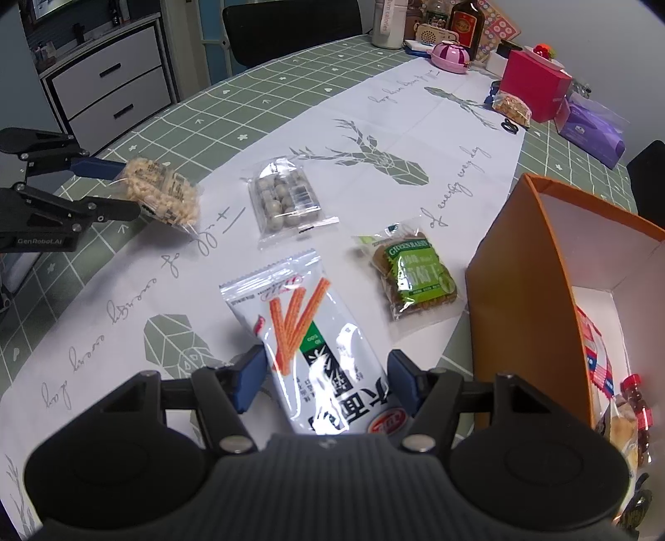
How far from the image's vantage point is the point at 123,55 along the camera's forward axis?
3.631ft

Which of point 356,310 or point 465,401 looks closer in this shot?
point 465,401

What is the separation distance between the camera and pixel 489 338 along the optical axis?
0.197 meters

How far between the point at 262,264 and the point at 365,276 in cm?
8.7

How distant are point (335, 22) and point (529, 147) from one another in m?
0.622

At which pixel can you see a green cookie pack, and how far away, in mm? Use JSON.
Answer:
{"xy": [415, 274], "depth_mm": 231}

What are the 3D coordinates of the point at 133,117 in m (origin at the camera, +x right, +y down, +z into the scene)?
(-1.197, -0.997, 1.450)

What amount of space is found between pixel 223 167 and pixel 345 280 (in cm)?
20.1

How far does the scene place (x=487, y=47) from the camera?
1.962ft

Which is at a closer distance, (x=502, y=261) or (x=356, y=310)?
(x=502, y=261)

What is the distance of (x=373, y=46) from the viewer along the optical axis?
0.617m

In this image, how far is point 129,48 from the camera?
43.42 inches

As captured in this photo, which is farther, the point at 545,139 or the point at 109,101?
the point at 109,101

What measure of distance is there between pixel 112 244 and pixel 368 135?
33.1cm

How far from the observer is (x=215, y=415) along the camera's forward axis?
0.064 metres

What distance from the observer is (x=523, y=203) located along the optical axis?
16.5 centimetres

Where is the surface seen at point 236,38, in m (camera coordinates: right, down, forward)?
(-0.206, -0.541, 0.521)

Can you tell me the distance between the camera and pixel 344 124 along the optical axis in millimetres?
382

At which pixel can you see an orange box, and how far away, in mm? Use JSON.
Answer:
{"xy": [523, 291], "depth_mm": 159}
